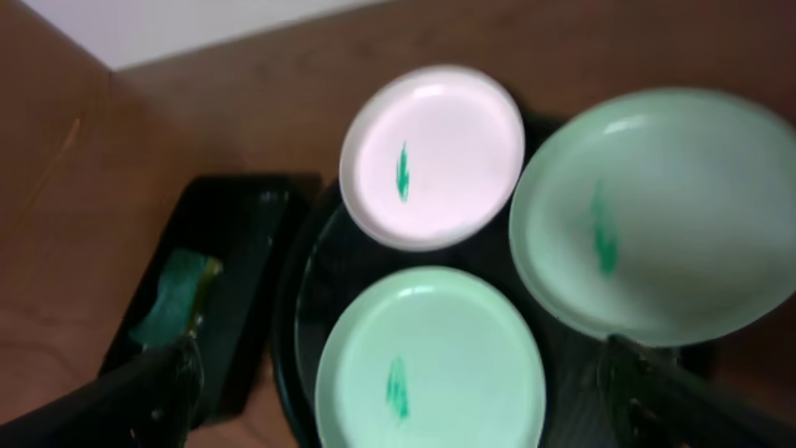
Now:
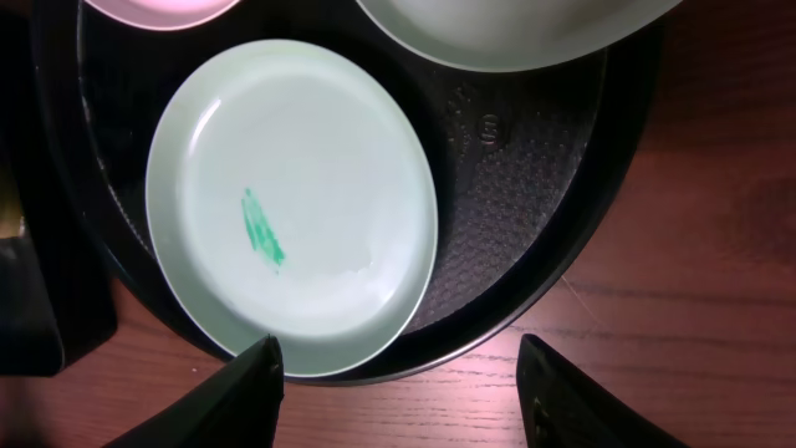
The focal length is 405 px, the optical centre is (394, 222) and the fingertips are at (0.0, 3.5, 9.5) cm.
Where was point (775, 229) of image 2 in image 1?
out of view
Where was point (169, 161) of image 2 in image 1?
[354, 318]
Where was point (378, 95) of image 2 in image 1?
[519, 327]
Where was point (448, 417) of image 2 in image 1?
out of view
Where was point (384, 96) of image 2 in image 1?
[522, 330]
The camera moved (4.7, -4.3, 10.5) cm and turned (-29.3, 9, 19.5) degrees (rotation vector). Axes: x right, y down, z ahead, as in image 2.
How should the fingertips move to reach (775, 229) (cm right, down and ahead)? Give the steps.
Match in image 1: out of view, so can't triangulate
Depth by eye: about 16.8 cm
Right of the camera: about 16.0 cm
Down from the camera: about 0.3 cm
From the fingertips = (right, down, depth) - fingertips = (16.0, 0.3, 16.8) - (0.0, 3.5, 9.5) = (16.0, -3.2, 7.3) cm
Between the fingers? no
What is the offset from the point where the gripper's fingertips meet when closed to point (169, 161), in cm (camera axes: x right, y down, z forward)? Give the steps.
Match in image 1: (354, 318)
Lens distortion: small
Corrected for the turn = (354, 318) rotated by (29.3, -9, -19.5) degrees = (287, 129)
Shift in x = 287 - 169 = 118 px
Pixels from centre = 287 - 394 = -107 px
Depth = (focal length * move right - pixels from centre * move ahead) / shift = (405 * 4.7 - (-107) * 10.5) / 118 = (1903.5 - (-1123.5)) / 118 = 3027 / 118 = 25.7 cm
Right of the camera = (x - centre x) * depth / focal length = (169 - 394) * 25.7 / 405 = -14.3 cm
Down from the camera = (y - centre y) * depth / focal length = (161 - 222) * 25.7 / 405 = -3.9 cm
From the fingertips = (right, down, depth) - fingertips = (-14.3, -3.9, 25.7) - (0.0, 3.5, 9.5) = (-14.3, -7.4, 16.2) cm
Between the fingers? no
